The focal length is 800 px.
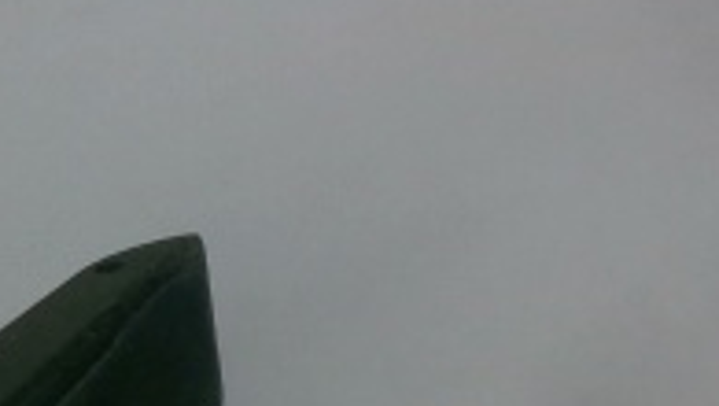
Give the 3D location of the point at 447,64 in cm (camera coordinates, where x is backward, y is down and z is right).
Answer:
(-29.0, -5.0, 3.3)

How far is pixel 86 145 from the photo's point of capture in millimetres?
252

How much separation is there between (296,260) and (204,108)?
0.07m

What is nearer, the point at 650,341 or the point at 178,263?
the point at 178,263

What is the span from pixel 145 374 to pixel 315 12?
0.25 metres

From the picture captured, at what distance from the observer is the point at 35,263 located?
0.22 meters

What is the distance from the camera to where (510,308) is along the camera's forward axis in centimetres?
20.4

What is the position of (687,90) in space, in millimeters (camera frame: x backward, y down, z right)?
(-282, -42, 122)

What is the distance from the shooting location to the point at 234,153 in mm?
251

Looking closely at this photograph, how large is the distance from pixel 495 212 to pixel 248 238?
0.07m

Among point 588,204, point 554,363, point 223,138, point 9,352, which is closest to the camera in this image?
point 9,352

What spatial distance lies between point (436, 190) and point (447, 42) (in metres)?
0.09

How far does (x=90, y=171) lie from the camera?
0.24 metres

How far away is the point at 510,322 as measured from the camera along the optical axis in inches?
7.91

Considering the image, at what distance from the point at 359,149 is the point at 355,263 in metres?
0.05

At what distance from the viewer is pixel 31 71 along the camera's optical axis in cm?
27.9

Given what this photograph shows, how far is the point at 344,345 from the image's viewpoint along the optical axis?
0.20 meters

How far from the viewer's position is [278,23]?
30.7 cm

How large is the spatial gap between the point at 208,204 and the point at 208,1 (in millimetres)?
114

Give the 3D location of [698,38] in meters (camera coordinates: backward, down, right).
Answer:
(-0.310, -0.068, 0.138)

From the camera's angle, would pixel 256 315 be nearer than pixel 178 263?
No

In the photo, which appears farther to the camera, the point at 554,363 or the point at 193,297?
the point at 554,363

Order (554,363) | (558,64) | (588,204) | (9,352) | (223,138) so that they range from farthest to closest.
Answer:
(558,64) → (223,138) → (588,204) → (554,363) → (9,352)
